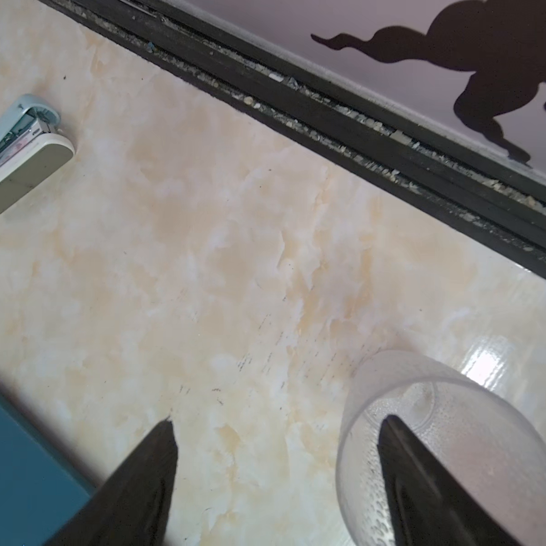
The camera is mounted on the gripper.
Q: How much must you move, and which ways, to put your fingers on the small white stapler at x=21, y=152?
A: Left by 8.4 in, up by 2.0 in, forward by 7.8 in.
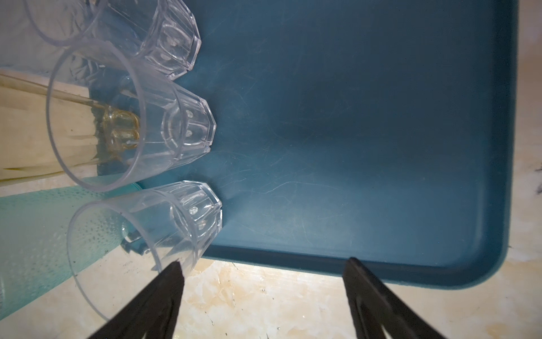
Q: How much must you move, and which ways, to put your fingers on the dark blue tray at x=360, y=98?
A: Right by 3.0 in, up by 2.5 in, forward by 3.9 in.
